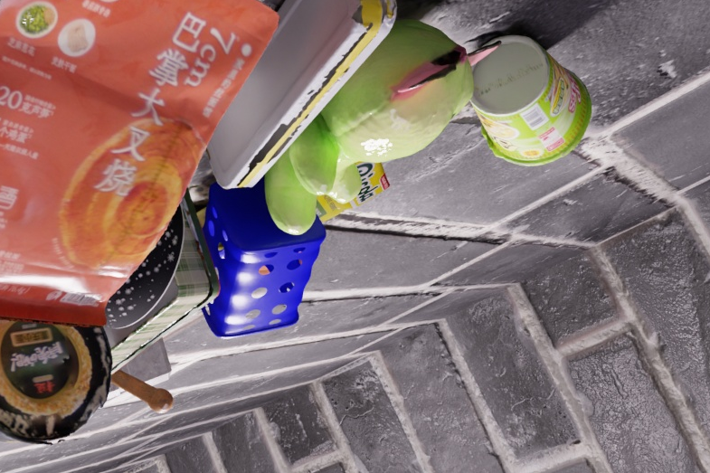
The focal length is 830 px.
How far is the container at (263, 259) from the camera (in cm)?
70.5
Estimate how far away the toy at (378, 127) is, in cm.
60.2
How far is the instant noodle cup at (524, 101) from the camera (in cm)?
72.6
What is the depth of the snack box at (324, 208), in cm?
79.3
